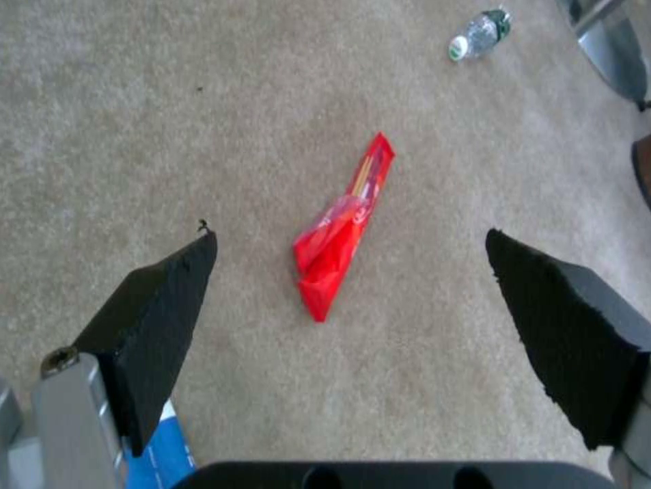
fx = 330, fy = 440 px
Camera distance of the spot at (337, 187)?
From where the picture was taken, the spot at (337, 187) is about 0.471 m away.
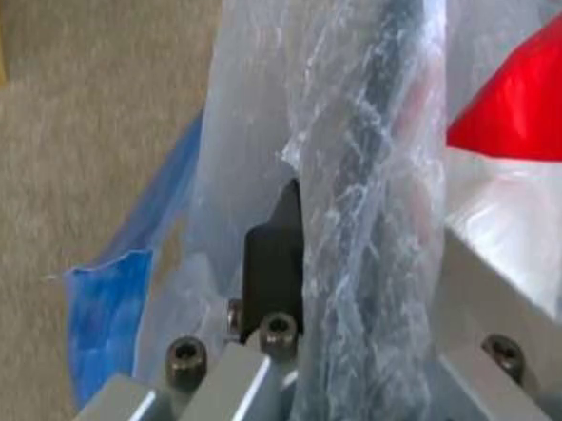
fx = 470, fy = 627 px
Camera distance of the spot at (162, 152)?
From where the picture was taken, the spot at (162, 152) is about 0.440 m away.
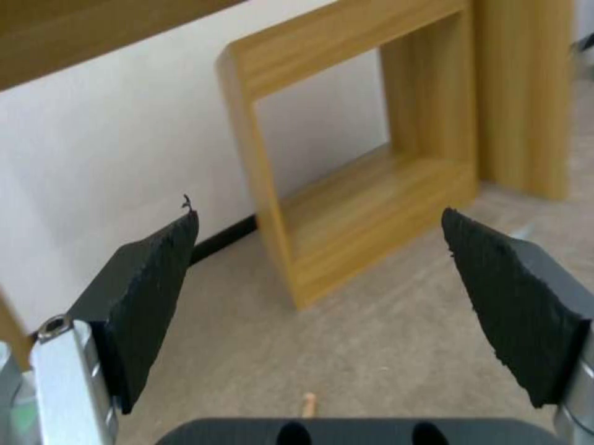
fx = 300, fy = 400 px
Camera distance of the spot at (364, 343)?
From where the picture was taken, the spot at (364, 343) is about 0.630 m away.
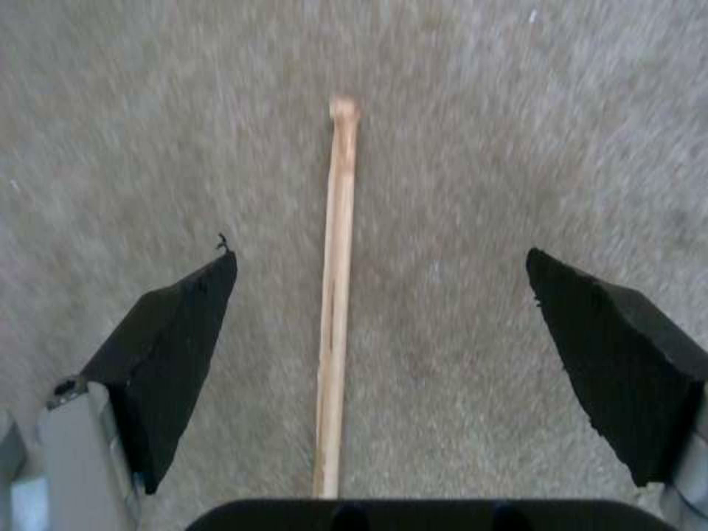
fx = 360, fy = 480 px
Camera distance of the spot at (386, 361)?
From where the picture was taken, the spot at (386, 361) is about 0.238 m away.
